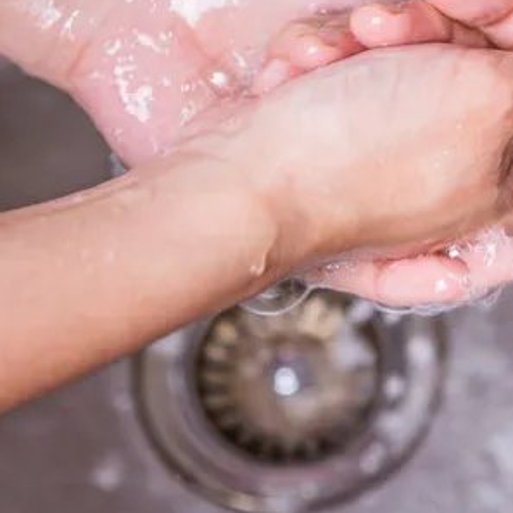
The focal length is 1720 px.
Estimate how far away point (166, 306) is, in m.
0.469
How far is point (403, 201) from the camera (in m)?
0.517
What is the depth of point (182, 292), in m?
0.471
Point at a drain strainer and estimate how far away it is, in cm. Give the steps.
Position in the image: (291, 403)
Opposite edges: (145, 424), (439, 379)
Span in pixels = √((439 - 145)² + (424 - 379)²) = 297 px
Actual span ≈ 11.0 cm
Distance from the camera = focal length × actual span / span in pixels = 1720 × 11.0 / 297 = 63.7 cm
